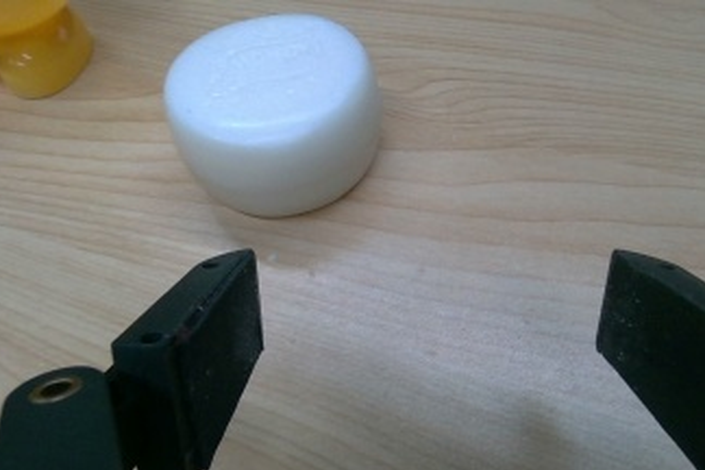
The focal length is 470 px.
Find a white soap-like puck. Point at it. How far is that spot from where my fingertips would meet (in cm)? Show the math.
Where the fingertips would meet: pixel (428, 288), depth: about 11.2 cm
White soap-like puck: pixel (270, 90), depth: about 13.5 cm
Ahead = object depth - fingertip depth = 13.5 - 11.2 = 2.3 cm
Right of the fingertips: about -4.3 cm
Down from the fingertips: about -5.5 cm
Straight-line distance = sqrt(ahead^2 + right^2 + down^2) = sqrt(2.3^2 + (-4.3)^2 + (-5.5)^2) = 7.4 cm
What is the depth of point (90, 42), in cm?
20.9
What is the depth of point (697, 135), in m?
0.168
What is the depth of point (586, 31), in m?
0.204
